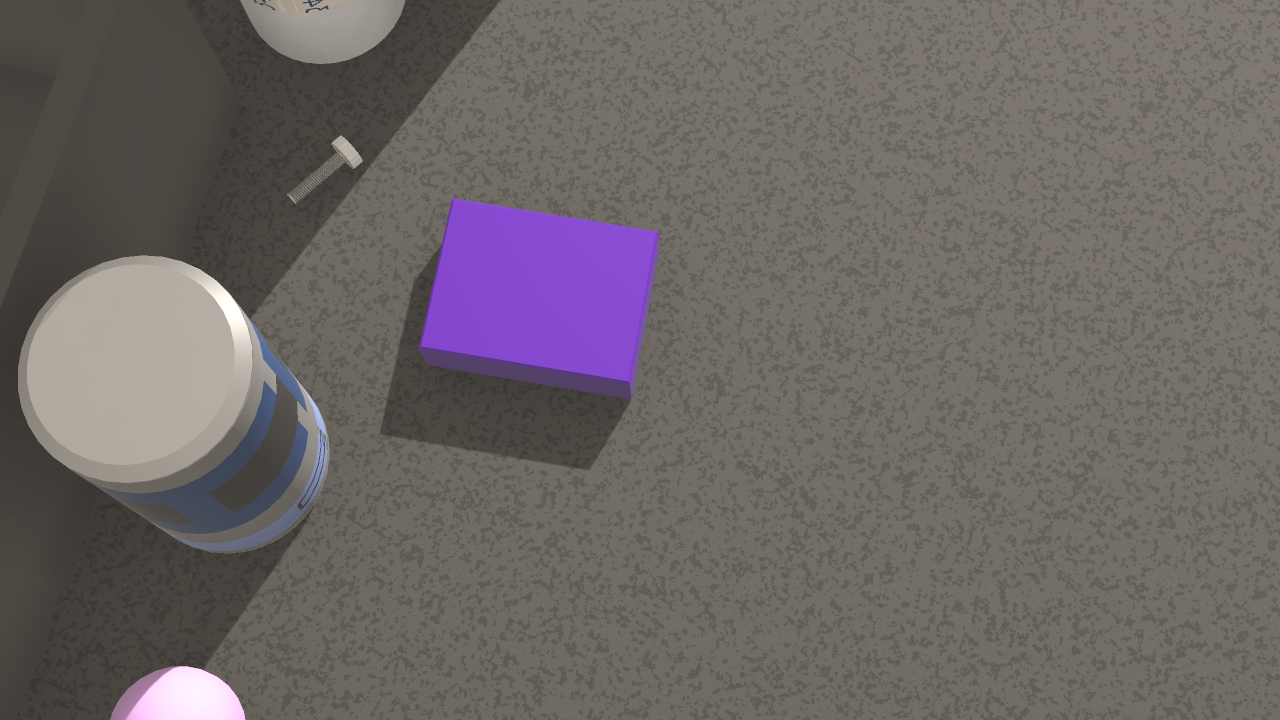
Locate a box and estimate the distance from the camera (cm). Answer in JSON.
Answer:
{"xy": [540, 298], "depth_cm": 60.5}

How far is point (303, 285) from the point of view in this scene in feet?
2.070

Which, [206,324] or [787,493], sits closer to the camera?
[206,324]

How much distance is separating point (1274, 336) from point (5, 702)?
44.3cm

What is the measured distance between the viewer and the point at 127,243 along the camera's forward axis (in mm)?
582

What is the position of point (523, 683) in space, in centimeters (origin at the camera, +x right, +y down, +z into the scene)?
(-3.8, 10.7, 59.1)

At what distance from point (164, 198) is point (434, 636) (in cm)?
17.3

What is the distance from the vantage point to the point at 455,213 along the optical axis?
24.18 inches

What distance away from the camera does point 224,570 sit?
1.981ft

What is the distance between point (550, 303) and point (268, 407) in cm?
11.9

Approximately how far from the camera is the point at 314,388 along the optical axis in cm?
62.1

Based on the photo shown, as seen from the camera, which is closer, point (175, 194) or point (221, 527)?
point (221, 527)

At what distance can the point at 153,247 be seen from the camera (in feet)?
1.983

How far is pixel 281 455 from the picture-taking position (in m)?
0.548

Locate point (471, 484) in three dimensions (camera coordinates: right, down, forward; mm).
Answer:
(-57, 42, 610)

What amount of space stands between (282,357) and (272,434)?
0.096m

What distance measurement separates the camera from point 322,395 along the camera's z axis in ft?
2.033

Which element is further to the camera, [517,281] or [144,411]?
[517,281]
